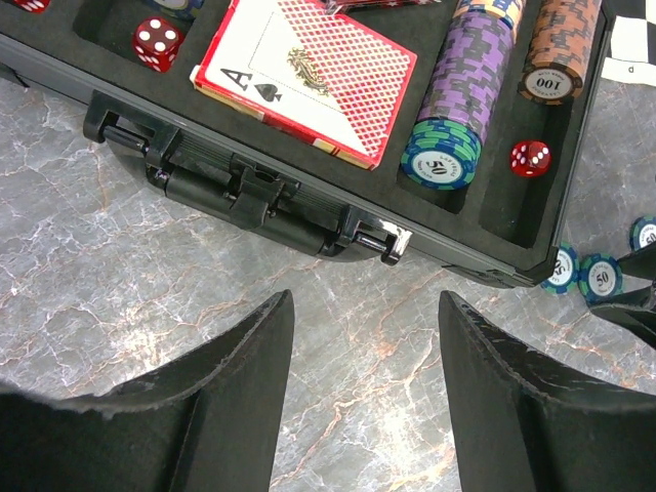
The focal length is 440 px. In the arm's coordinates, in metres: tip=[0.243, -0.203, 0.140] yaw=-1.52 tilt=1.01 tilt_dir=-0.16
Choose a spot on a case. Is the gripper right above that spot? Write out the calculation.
Case: at (344, 212)
Going straight down, the gripper lands at: (303, 296)
Gap right in the picture ≈ 0.011 m
Gap up in the picture ≈ 0.042 m
Picture right, in the arm's axes = (cos(yaw), sin(yaw)) = (cos(-1.52), sin(-1.52)) = (0.051, -0.999)
Picture up, in the arm's axes = (-sin(yaw), cos(yaw)) = (0.999, 0.051)
Move = gap right × picture right + gap up × picture up = 0.011 × (0.051, -0.999) + 0.042 × (0.999, 0.051) = (0.043, -0.009) m
New position = tip + move = (0.243, -0.203) + (0.043, -0.009) = (0.286, -0.212) m
Length of the move = √(0.043² + (-0.009)²) = 0.044 m
Lined up (within 0.02 m)? 0.044 ≥ 0.02, so no
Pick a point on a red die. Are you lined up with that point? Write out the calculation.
Red die: at (158, 38)
Going straight down, the gripper lands at: (303, 296)
Gap right in the picture ≈ -0.077 m
Gap up in the picture ≈ 0.118 m
Picture right, in the arm's axes = (cos(yaw), sin(yaw)) = (cos(-1.52), sin(-1.52)) = (0.051, -0.999)
Picture up, in the arm's axes = (-sin(yaw), cos(yaw)) = (0.999, 0.051)
Move = gap right × picture right + gap up × picture up = -0.077 × (0.051, -0.999) + 0.118 × (0.999, 0.051) = (0.114, 0.083) m
New position = tip + move = (0.243, -0.203) + (0.114, 0.083) = (0.357, -0.120) m
Length of the move = √(0.114² + 0.083²) = 0.141 m
Lined up (within 0.02 m)? 0.141 ≥ 0.02, so no
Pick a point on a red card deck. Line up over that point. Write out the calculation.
Red card deck: at (299, 67)
Going straight down, the gripper lands at: (303, 296)
Gap right in the picture ≈ -0.015 m
Gap up in the picture ≈ 0.108 m
Picture right, in the arm's axes = (cos(yaw), sin(yaw)) = (cos(-1.52), sin(-1.52)) = (0.051, -0.999)
Picture up, in the arm's axes = (-sin(yaw), cos(yaw)) = (0.999, 0.051)
Move = gap right × picture right + gap up × picture up = -0.015 × (0.051, -0.999) + 0.108 × (0.999, 0.051) = (0.107, 0.020) m
New position = tip + move = (0.243, -0.203) + (0.107, 0.020) = (0.350, -0.183) m
Length of the move = √(0.107² + 0.020²) = 0.109 m
Lined up before the move (within 0.02 m)? 0.109 ≥ 0.02, so no
